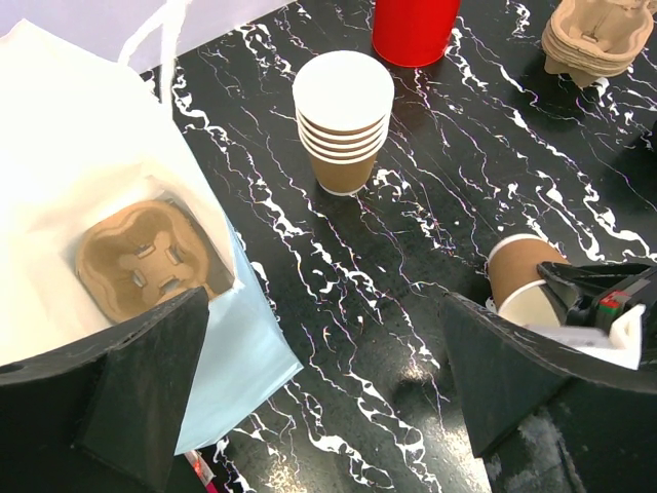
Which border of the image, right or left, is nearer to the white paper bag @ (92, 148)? Left
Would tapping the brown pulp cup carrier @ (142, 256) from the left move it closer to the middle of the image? Yes
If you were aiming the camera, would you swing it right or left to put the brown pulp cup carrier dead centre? Left
